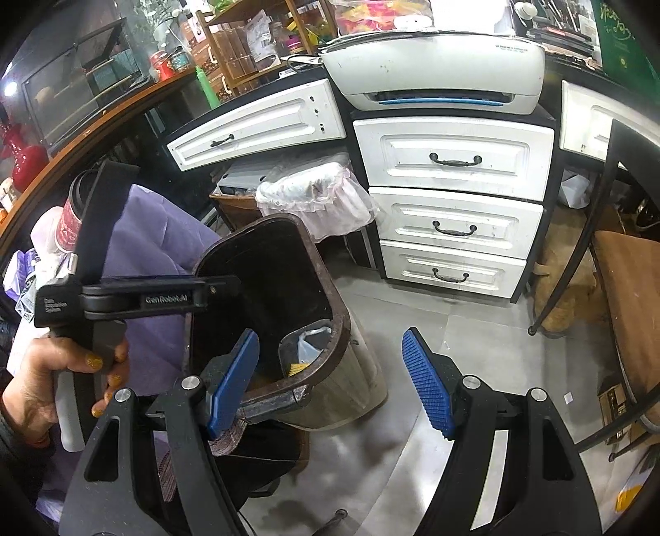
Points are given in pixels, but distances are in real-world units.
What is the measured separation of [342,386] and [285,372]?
0.860 ft

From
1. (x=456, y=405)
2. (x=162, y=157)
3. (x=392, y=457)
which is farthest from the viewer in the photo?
(x=162, y=157)

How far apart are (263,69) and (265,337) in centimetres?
81.8

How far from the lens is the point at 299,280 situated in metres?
0.512

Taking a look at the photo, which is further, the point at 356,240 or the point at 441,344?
the point at 356,240

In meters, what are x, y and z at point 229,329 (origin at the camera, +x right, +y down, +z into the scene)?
(-0.181, 0.113, 0.424)

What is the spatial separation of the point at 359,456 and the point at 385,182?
2.395 feet

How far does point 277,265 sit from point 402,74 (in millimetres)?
425

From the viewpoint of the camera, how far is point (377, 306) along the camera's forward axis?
86.3cm

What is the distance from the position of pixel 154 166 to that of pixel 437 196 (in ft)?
5.797

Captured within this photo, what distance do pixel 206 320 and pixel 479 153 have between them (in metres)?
0.578

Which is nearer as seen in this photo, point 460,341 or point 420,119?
point 420,119

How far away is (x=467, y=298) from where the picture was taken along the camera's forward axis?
2.520ft

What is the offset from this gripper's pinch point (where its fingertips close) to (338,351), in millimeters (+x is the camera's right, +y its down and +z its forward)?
(6, 43, 101)

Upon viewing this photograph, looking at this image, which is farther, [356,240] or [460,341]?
[356,240]

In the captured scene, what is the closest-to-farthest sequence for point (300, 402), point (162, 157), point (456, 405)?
point (456, 405) < point (300, 402) < point (162, 157)

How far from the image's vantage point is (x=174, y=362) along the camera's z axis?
0.269 metres

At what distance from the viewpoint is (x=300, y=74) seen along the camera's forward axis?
43.6 centimetres

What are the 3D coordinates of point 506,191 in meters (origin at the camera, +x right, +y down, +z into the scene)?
(0.376, -0.162, 0.430)

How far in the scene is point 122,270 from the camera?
0.236 metres

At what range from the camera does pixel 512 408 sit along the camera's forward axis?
61mm

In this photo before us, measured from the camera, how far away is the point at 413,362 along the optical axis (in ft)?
0.334

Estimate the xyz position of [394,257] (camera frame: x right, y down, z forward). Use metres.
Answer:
(0.192, -0.029, 0.744)

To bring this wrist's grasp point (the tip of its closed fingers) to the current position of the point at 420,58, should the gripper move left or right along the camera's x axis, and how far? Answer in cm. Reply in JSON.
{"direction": "right", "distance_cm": 14.5}

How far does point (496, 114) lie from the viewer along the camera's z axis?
32.9 centimetres

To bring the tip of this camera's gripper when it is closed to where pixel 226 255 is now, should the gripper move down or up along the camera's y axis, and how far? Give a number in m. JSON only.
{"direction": "up", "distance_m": 0.057}

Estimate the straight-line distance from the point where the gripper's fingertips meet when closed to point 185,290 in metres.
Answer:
0.095
